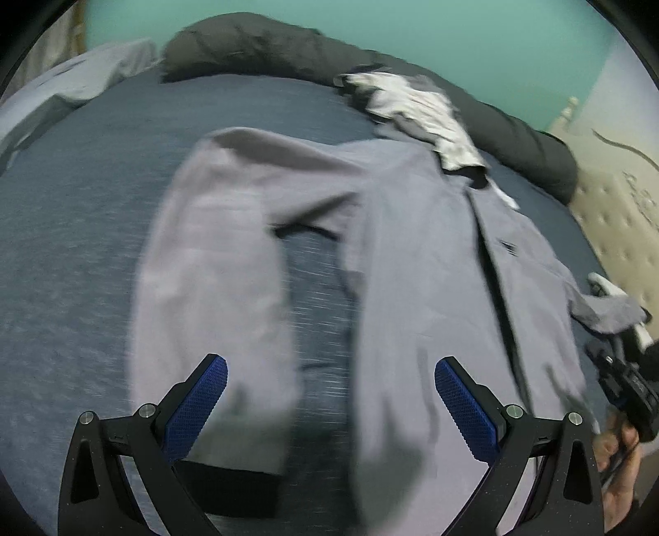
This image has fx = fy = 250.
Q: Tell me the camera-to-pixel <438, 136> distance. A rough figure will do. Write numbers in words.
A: fifty-two centimetres
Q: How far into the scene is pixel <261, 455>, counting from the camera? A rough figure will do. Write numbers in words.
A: fourteen centimetres
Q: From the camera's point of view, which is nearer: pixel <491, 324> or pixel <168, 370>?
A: pixel <168, 370>
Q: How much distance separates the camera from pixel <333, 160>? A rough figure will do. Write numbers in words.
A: twenty-seven centimetres
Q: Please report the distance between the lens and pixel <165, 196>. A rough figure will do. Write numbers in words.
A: twenty-four centimetres
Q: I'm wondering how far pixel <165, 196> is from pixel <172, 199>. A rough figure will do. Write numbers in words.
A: nine centimetres
